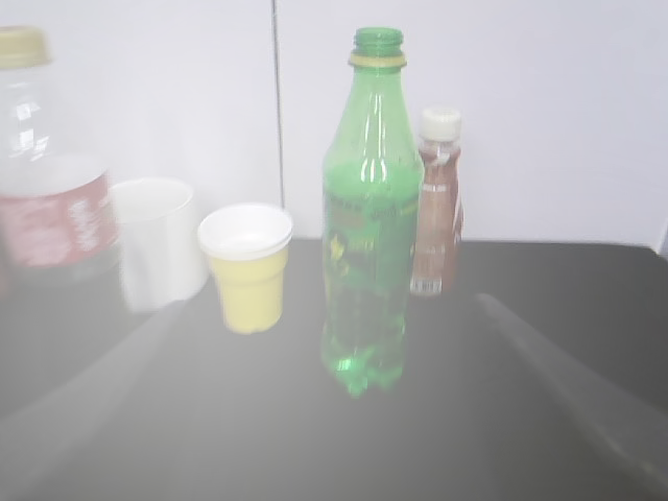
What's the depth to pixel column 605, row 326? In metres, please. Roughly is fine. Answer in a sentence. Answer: In this image, the depth of pixel column 605, row 326 is roughly 0.49 m.
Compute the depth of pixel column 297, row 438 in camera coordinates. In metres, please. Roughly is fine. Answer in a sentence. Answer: Measured from the camera, pixel column 297, row 438 is 0.38 m away.
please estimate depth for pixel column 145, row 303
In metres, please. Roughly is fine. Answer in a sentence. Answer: The camera sees pixel column 145, row 303 at a depth of 0.51 m.
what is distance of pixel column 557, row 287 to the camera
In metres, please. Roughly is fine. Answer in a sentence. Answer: The photo places pixel column 557, row 287 at a depth of 0.55 m.
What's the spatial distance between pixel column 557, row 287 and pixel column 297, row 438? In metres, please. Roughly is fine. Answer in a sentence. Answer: Between pixel column 557, row 287 and pixel column 297, row 438, the distance is 0.32 m.
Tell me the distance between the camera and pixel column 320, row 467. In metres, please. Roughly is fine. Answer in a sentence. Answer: Seen from the camera, pixel column 320, row 467 lies at a depth of 0.36 m.
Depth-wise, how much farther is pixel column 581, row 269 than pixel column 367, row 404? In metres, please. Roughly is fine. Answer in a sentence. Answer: The front-to-back separation from pixel column 367, row 404 back to pixel column 581, row 269 is 0.16 m.
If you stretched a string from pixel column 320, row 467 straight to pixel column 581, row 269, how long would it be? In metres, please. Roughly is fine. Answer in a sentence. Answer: The distance separating pixel column 320, row 467 and pixel column 581, row 269 is roughly 0.37 m.
